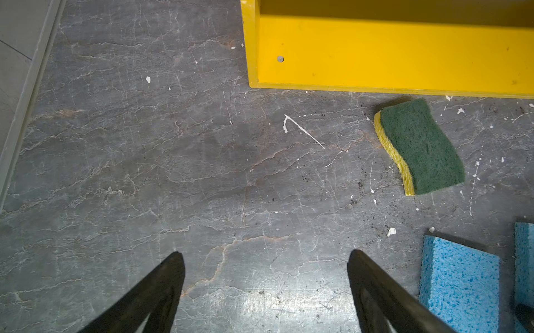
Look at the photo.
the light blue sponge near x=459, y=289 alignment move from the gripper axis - Right by 21.5 cm, then down by 12.8 cm
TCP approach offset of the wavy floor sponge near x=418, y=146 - 15.3 cm
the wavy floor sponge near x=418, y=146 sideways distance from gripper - Right by 19.0 cm
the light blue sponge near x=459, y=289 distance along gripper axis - 6.2 cm
